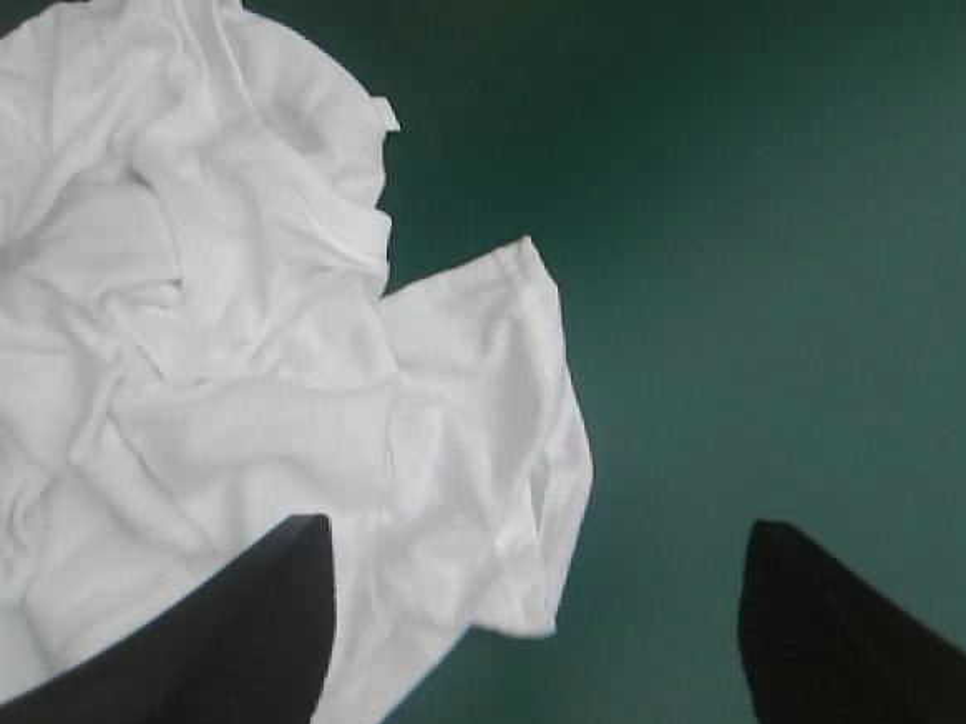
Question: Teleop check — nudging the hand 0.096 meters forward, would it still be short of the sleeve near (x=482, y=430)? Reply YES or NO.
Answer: YES

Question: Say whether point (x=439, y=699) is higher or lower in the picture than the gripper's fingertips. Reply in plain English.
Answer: Point (x=439, y=699) is lower in the picture.

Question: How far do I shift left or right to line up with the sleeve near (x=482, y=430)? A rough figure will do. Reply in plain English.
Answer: Lining my fingers up with the sleeve near (x=482, y=430) takes a sideways move of 0.02 meters left.

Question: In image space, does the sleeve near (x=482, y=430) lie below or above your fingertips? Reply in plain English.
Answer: The sleeve near (x=482, y=430) appears above the fingertips in the picture.

